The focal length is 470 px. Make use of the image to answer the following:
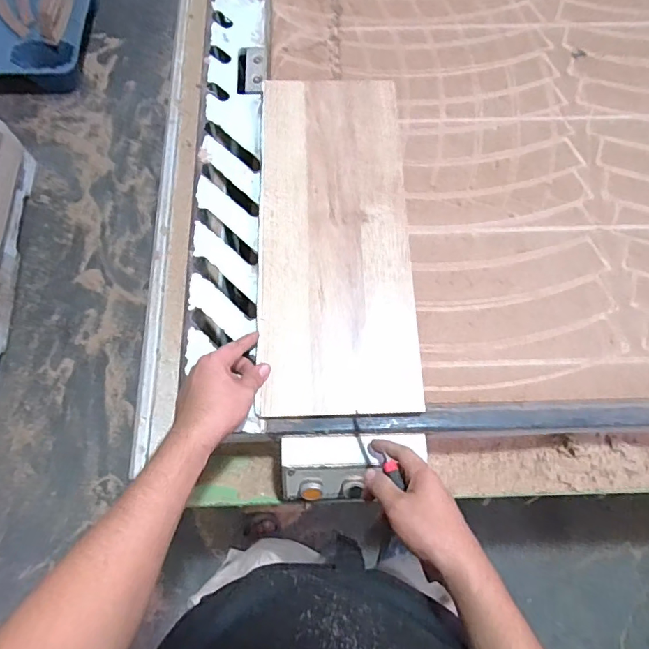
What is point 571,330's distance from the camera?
625 millimetres

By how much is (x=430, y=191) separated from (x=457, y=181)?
0.04 metres

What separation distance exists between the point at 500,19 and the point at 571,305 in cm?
51.4

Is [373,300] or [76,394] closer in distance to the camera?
[373,300]

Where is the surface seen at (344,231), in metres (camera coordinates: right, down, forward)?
(0.028, -0.133, 0.675)

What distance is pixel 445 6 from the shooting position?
2.661ft

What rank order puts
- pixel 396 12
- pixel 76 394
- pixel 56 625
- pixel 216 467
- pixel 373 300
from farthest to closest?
pixel 76 394 → pixel 396 12 → pixel 216 467 → pixel 373 300 → pixel 56 625

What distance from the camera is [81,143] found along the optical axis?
179.7 centimetres

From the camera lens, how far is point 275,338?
2.039 feet

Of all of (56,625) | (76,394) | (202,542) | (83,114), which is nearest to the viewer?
(56,625)

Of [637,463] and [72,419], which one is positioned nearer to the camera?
[637,463]

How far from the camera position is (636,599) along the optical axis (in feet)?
4.21

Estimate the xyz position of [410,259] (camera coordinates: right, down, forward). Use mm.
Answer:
(120, -90, 658)

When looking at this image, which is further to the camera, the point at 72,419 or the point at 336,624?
the point at 72,419

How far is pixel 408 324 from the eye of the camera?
62.8 centimetres

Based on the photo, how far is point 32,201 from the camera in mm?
1682

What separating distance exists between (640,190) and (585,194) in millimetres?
82

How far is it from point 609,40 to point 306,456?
2.688 ft

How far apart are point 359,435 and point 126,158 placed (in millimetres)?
1598

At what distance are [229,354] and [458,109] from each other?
52.5cm

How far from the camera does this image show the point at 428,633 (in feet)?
1.31

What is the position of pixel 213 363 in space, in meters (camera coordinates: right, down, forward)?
(-0.127, 0.045, 0.544)

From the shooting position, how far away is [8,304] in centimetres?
154.0
